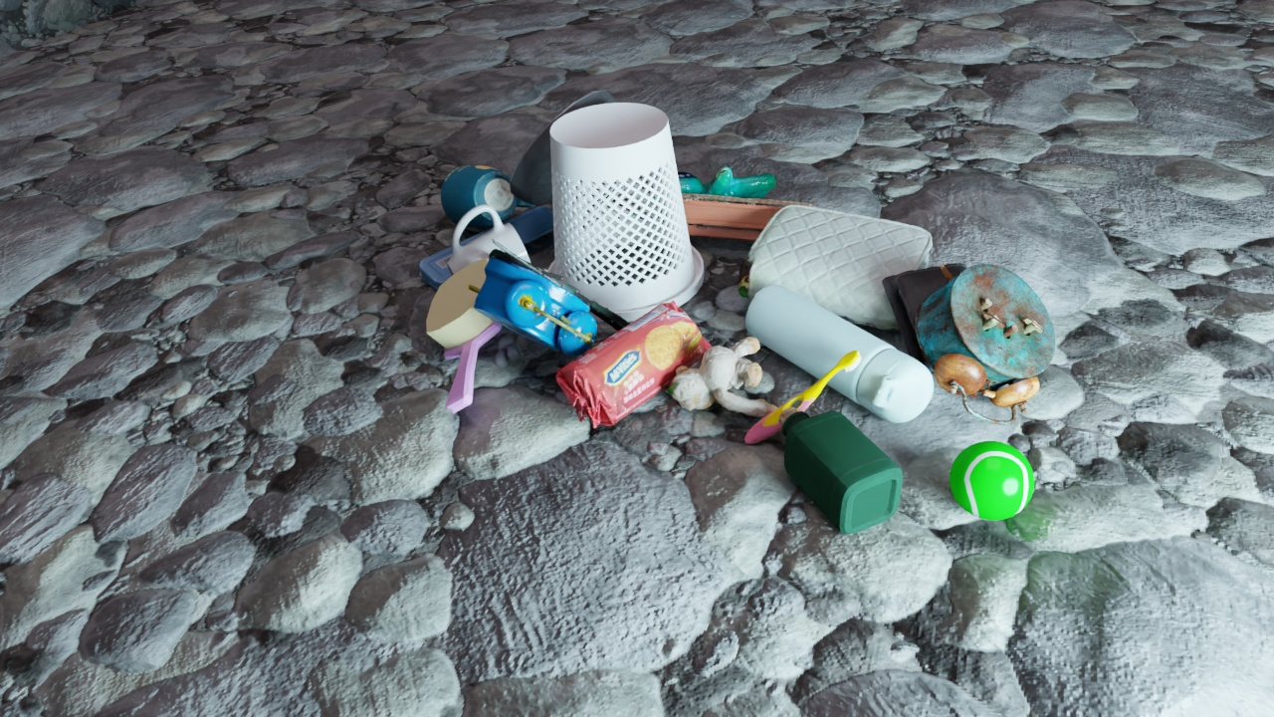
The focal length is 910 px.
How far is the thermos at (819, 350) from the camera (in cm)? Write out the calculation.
Opposite edges: (750, 302), (928, 404)
Actual size across the line of sight ≈ 20.7 cm
Size in the image = √((928 - 750)² + (404 - 302)²) = 205 px
Distance from the camera = focal length × actual size / size in the image = 910 × 20.7 / 205 = 91.9 cm
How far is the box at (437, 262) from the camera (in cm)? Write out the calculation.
Opposite edges: (421, 278), (552, 216)
Actual size across the line of sight ≈ 19.1 cm
Size in the image = √((552 - 421)² + (278 - 216)²) = 145 px
Distance from the camera = focal length × actual size / size in the image = 910 × 19.1 / 145 = 119.9 cm
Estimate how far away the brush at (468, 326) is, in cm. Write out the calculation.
Opposite edges: (446, 280), (472, 402)
Actual size across the line of sight ≈ 13.6 cm
Size in the image = √((472 - 446)² + (402 - 280)²) = 125 px
Distance from the camera = focal length × actual size / size in the image = 910 × 13.6 / 125 = 99.0 cm
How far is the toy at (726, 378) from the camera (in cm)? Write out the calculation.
Opposite edges: (668, 388), (775, 407)
Actual size across the line of sight ≈ 10.7 cm
Size in the image = √((775 - 668)² + (407 - 388)²) = 109 px
Distance from the camera = focal length × actual size / size in the image = 910 × 10.7 / 109 = 89.3 cm
